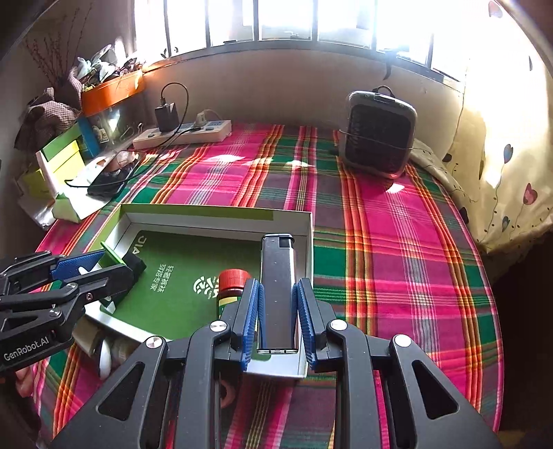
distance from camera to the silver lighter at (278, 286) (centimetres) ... 12.1
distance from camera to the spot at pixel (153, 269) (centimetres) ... 20.1
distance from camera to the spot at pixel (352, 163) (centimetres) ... 32.1
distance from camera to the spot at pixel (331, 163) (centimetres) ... 34.8
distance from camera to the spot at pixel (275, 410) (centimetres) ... 11.8
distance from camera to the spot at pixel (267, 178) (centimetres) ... 31.2
